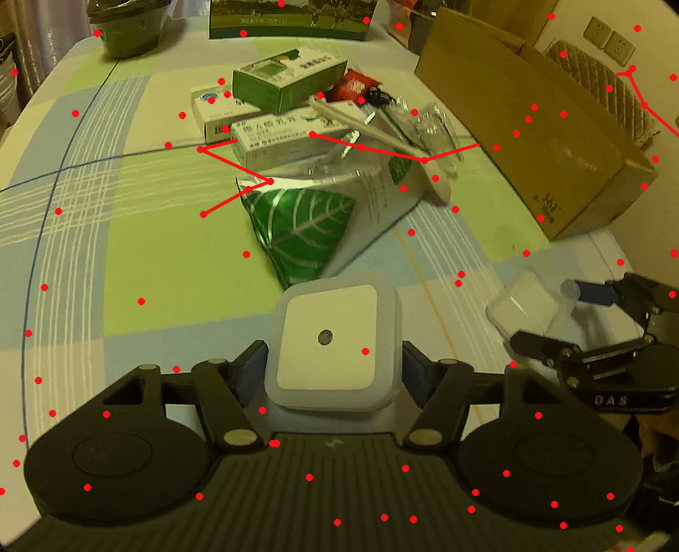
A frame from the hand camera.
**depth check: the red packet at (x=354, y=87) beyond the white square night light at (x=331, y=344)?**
yes

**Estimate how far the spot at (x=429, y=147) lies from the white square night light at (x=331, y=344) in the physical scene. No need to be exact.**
~22 cm

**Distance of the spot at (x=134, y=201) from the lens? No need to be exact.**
~21 cm

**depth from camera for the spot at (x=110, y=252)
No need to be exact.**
~18 cm

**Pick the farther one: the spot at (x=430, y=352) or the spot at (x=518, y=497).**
the spot at (x=430, y=352)

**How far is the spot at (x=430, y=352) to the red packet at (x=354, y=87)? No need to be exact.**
~28 cm

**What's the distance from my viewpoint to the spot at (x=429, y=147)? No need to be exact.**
~27 cm

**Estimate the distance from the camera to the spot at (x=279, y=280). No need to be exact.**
~19 cm

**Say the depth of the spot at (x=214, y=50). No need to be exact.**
~35 cm

